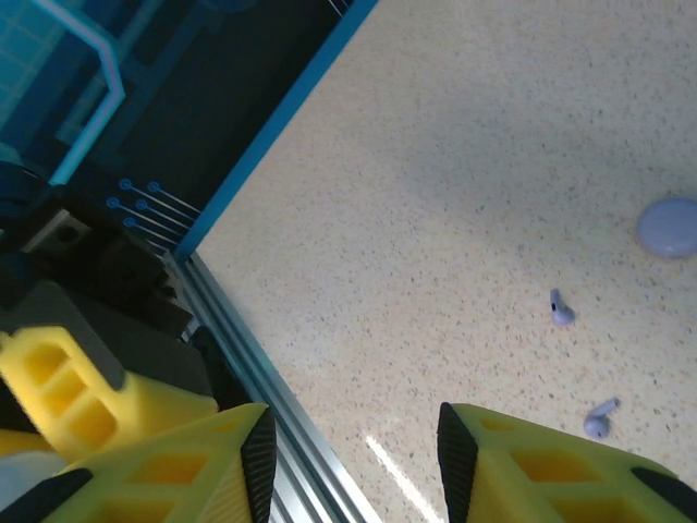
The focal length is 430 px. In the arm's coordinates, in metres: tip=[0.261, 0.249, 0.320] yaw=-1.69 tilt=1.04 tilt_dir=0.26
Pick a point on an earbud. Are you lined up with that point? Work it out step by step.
Earbud: at (562, 315)
Where the gripper would land, going straight down: (574, 463)
Error right in the image ≈ 0.018 m, ignoring height (the point only appears left of the landing spot because of the viewpoint)
Error up in the image ≈ 0.113 m
Image right, in the arm's axes = (cos(yaw), sin(yaw)) = (cos(-1.69), sin(-1.69)) = (-0.119, -0.993)
Image up, in the arm's axes = (-sin(yaw), cos(yaw)) = (0.993, -0.119)
Move = error right × image right + error up × image up = 0.018 × (-0.119, -0.993) + 0.113 × (0.993, -0.119) = (0.110, -0.031) m
New position = tip + move = (0.261, 0.249) + (0.110, -0.031) = (0.371, 0.218) m
Length of the move = √(0.110² + (-0.031)²) = 0.114 m
Lined up (within 0.02 m)? 0.114 ≥ 0.02, so no
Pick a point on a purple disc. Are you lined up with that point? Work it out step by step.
Purple disc: at (667, 228)
Where the gripper would land, going straight down: (574, 463)
Error right in the image ≈ 0.107 m
Error up in the image ≈ 0.162 m
Image right, in the arm's axes = (cos(yaw), sin(yaw)) = (cos(-1.69), sin(-1.69)) = (-0.119, -0.993)
Image up, in the arm's axes = (-sin(yaw), cos(yaw)) = (0.993, -0.119)
Move = error right × image right + error up × image up = 0.107 × (-0.119, -0.993) + 0.162 × (0.993, -0.119) = (0.148, -0.126) m
New position = tip + move = (0.261, 0.249) + (0.148, -0.126) = (0.409, 0.123) m
Length of the move = √(0.148² + (-0.126)²) = 0.194 m
Lined up (within 0.02 m)? 0.194 ≥ 0.02, so no
